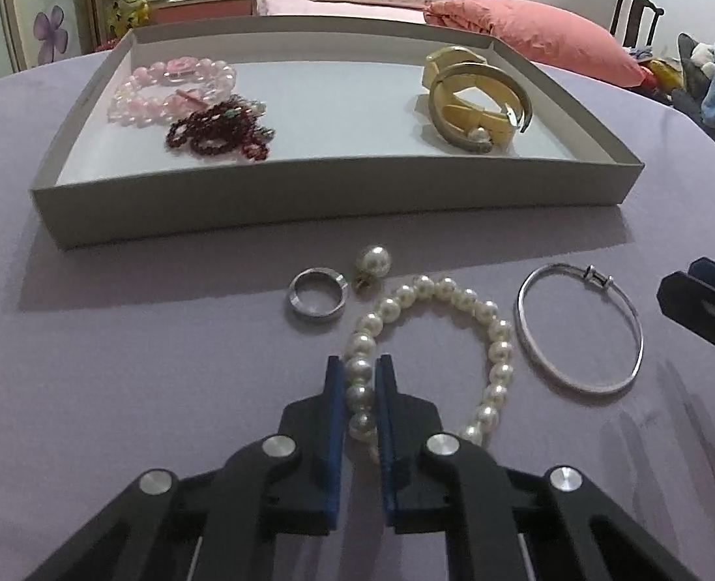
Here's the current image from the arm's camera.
Query: What's the camera's distance to the spot at pixel column 380, row 510, in cm?
Result: Approximately 10.7 cm
Query: Checking: how far is the spot at pixel column 274, row 418 from my camera right now, in cm?
Result: Approximately 12.0 cm
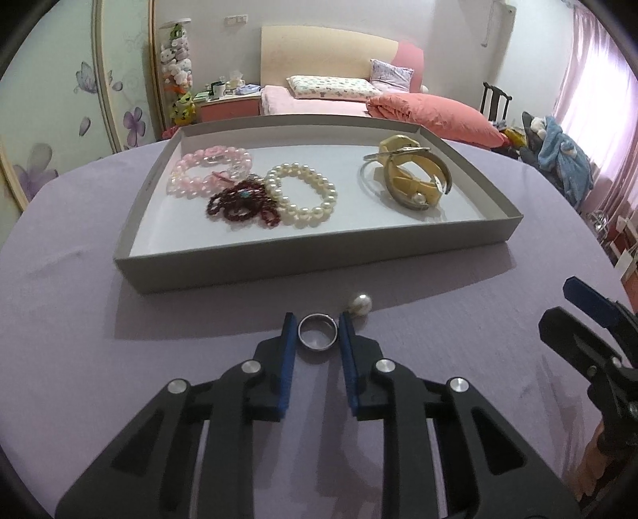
Query: What's the camera's distance to the spot at pixel column 369, row 246, in cm?
Result: Approximately 14.2 cm
Query: Checking: how far is the spot at pixel column 477, row 269 from my camera right now, in cm?
Result: Approximately 16.9 cm
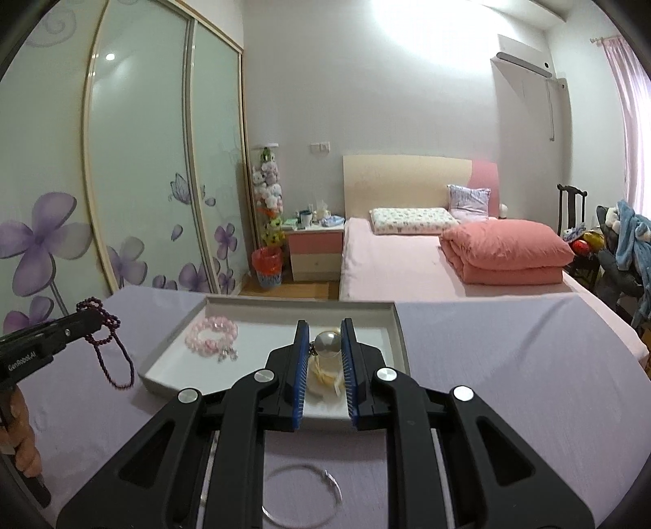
Query: What's the camera's distance to the spot at pixel column 148, row 196, in cm?
Result: Approximately 103.5 cm
Query: Checking: how far is the spot at pixel column 354, row 308 from my camera right now, in cm?
Result: Approximately 39.0 cm
